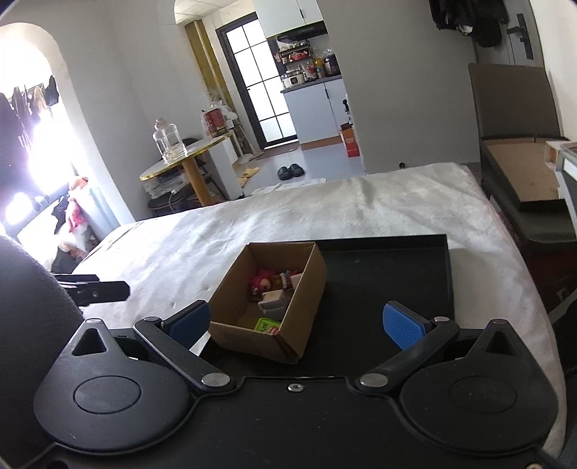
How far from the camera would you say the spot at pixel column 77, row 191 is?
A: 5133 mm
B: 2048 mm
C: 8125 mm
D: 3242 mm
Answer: B
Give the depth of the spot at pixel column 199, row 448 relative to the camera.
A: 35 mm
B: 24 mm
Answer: A
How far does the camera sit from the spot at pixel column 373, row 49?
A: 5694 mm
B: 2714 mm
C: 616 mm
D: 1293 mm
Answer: D
